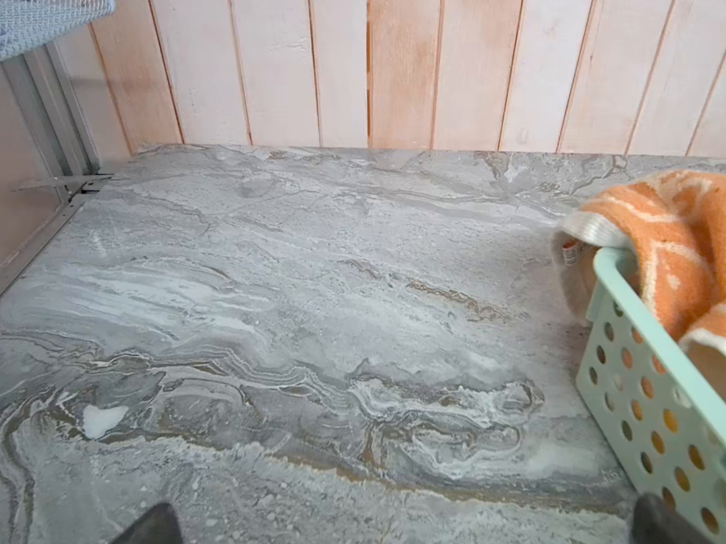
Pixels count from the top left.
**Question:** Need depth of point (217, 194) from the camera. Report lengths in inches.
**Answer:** 15.8

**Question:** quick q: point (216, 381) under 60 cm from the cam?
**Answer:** yes

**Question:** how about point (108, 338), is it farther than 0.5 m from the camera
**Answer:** no

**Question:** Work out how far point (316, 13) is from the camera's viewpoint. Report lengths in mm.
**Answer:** 407

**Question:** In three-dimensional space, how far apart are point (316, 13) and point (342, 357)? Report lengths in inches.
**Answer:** 11.8

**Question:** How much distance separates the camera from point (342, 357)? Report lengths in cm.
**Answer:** 26.4

